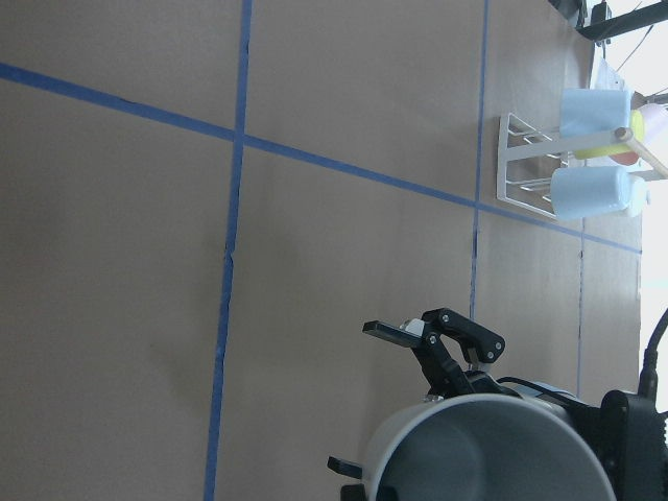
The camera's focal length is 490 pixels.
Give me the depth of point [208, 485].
40.1 cm.

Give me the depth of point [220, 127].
41.1 cm.

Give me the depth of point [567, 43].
91.6 cm.

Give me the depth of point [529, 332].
80.2 cm.

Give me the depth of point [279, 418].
45.1 cm.

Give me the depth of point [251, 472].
43.0 cm.

